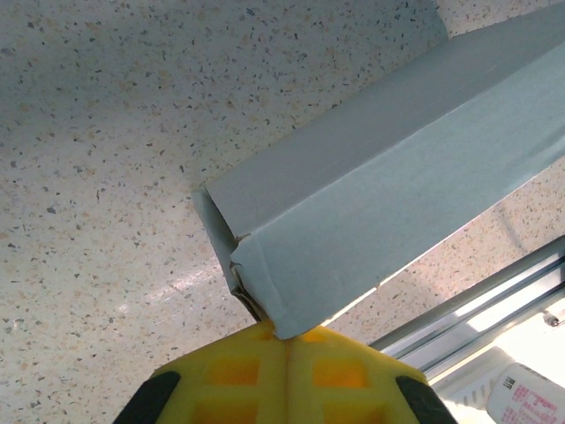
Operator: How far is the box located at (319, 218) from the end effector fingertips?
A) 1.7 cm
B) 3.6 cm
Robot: B)
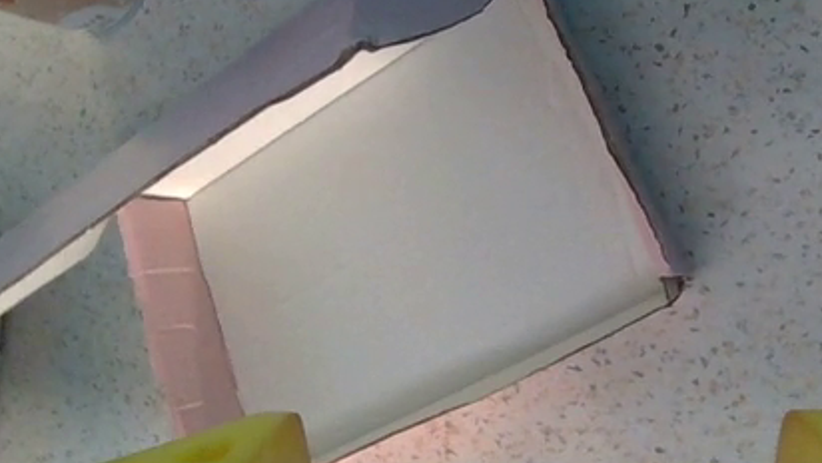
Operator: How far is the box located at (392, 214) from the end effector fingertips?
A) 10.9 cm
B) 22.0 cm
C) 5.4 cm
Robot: B)
